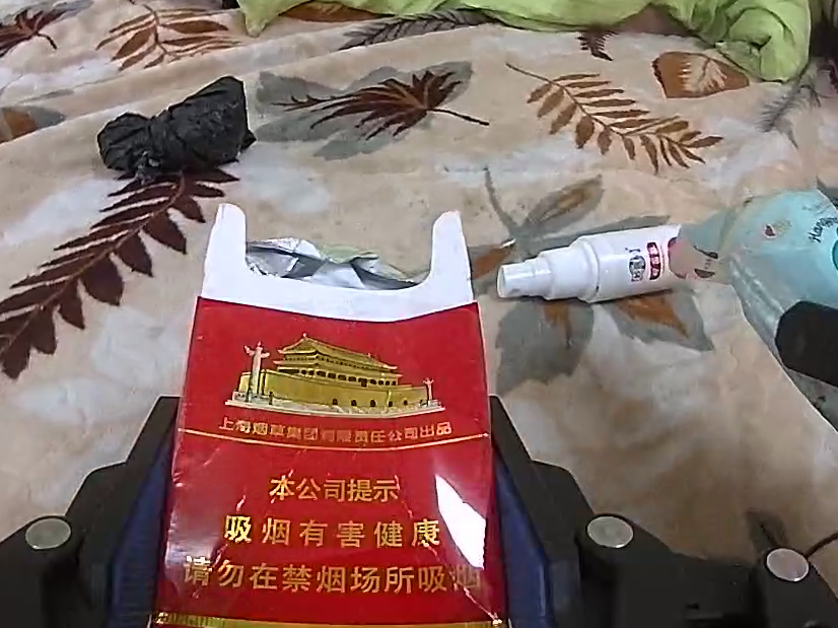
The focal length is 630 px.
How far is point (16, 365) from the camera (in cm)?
21.4
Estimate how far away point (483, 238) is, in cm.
29.6
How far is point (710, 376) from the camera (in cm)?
22.4
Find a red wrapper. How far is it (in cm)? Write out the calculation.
Pixel: (330, 478)
Endpoints: (180, 426), (488, 437)
Size in the image = sqrt((488 - 180)^2 + (437 - 426)^2) = 308 px
Actual size ≈ 5.2 cm
Distance = focal length * actual size / size in the image = 630 * 5.2 / 308 = 10.6 cm
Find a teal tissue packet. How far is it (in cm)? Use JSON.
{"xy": [786, 249], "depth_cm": 14.0}
